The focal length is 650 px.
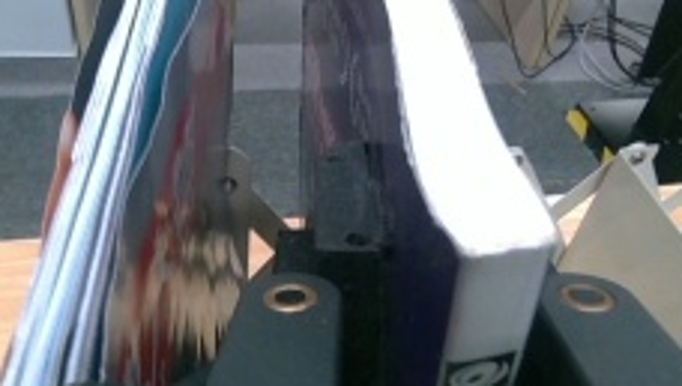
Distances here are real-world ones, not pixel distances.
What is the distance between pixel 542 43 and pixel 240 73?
0.829 m

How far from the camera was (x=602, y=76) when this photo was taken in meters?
1.831

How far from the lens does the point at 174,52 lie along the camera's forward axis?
0.401 ft

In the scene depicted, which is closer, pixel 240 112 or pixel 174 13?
pixel 174 13

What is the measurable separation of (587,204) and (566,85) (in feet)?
5.061

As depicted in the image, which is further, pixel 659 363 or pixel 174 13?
pixel 174 13

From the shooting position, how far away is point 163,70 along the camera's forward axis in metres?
0.115

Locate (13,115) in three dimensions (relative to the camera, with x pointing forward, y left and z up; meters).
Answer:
(1.418, 0.728, 0.173)

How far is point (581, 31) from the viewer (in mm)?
1953

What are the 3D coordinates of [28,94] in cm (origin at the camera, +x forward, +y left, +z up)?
(147.3, 72.2, 22.9)

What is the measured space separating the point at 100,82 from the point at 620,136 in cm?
168.5

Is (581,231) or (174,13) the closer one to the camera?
(174,13)

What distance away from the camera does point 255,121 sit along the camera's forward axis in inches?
58.88

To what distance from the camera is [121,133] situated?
98 millimetres

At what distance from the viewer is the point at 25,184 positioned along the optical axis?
1.280 metres

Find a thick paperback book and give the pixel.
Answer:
(414,142)

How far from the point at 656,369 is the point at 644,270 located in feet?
0.886

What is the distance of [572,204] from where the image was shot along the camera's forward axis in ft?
1.126
